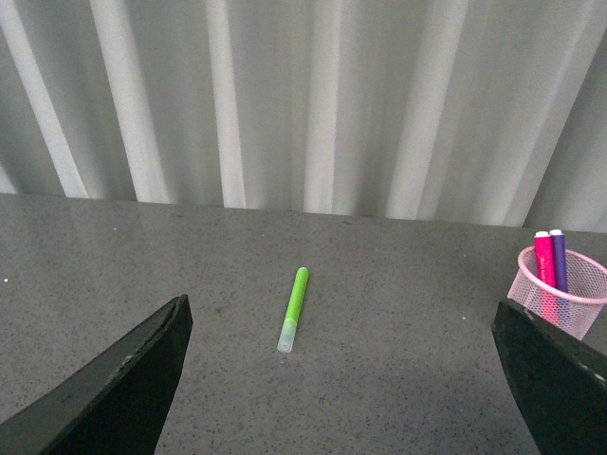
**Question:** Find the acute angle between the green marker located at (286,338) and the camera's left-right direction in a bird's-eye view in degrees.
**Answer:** Roughly 81 degrees

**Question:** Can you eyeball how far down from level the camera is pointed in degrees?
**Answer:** Roughly 30 degrees

